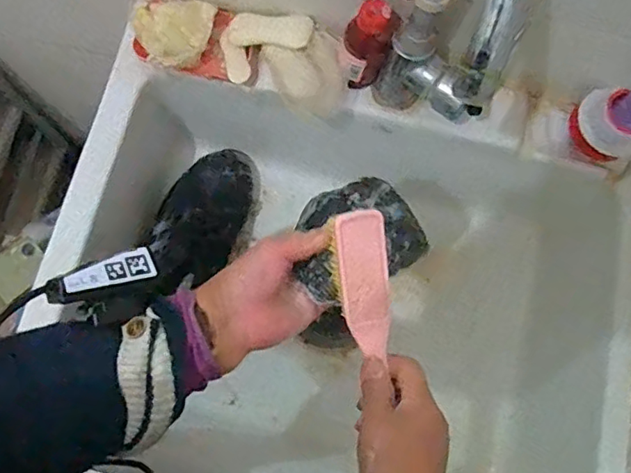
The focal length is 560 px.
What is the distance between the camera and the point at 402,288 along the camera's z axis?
2.454 feet

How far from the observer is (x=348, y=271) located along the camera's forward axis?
43.1 centimetres

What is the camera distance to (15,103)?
0.984 metres

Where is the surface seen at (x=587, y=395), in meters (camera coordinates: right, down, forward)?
(0.275, 0.161, 0.576)

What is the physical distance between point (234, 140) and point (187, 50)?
0.182m

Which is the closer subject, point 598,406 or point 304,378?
point 598,406

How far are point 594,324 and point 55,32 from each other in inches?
39.15

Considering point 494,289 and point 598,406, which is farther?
point 494,289

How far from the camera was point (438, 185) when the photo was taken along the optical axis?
0.741 m

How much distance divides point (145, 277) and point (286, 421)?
36.0 centimetres

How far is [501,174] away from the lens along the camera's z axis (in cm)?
72.4

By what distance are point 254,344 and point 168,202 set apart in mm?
330

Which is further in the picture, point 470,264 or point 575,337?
point 470,264

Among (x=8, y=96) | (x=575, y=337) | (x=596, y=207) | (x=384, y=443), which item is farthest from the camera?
(x=8, y=96)

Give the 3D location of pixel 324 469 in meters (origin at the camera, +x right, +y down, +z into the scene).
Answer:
(0.009, 0.236, 0.568)

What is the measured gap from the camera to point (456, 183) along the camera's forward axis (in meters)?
0.737

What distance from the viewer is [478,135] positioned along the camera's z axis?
0.598 meters

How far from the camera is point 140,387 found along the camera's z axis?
1.178 feet

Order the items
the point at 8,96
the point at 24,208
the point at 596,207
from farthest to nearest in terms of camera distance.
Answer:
the point at 24,208
the point at 8,96
the point at 596,207

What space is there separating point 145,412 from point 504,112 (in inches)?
18.26

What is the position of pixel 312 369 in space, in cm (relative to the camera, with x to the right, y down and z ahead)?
(-0.4, 16.8, 70.8)

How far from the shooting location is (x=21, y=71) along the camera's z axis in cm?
101.9

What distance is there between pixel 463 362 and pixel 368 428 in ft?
1.125
